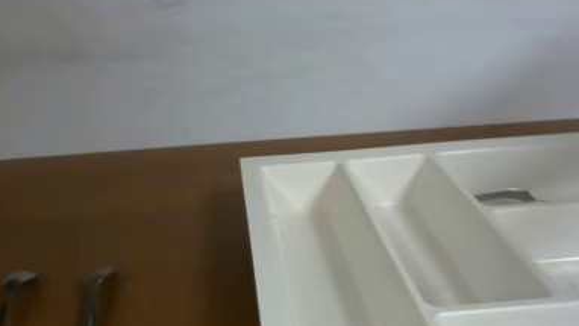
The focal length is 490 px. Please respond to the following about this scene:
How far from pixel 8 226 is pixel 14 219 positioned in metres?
0.013

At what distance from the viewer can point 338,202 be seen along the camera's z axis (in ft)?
1.456

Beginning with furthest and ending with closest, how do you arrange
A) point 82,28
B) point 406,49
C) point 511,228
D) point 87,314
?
point 406,49 → point 82,28 → point 511,228 → point 87,314

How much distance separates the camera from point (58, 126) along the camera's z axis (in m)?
0.577

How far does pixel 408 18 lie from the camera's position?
0.594 m

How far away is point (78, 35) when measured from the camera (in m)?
0.543

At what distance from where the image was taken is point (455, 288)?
0.371 m

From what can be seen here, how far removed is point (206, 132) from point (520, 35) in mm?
390

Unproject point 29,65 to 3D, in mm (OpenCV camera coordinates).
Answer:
(-297, -111, 546)

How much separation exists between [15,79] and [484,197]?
52.0 centimetres

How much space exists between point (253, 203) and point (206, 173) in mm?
176

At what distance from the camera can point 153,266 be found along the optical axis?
1.282ft

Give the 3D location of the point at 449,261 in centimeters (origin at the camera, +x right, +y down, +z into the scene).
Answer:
(12.6, 7.9, 39.8)

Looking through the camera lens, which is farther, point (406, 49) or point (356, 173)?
point (406, 49)

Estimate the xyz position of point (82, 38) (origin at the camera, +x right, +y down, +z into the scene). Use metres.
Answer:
(-0.232, -0.139, 0.545)

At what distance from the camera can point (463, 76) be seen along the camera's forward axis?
63.1cm

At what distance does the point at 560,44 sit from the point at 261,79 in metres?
0.361

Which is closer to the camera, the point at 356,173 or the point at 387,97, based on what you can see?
the point at 356,173

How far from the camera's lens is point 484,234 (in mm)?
364

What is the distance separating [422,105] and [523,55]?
0.130 meters

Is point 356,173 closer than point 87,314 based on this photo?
No

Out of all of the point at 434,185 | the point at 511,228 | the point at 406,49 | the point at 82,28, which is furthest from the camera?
the point at 406,49

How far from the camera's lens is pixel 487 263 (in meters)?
0.356
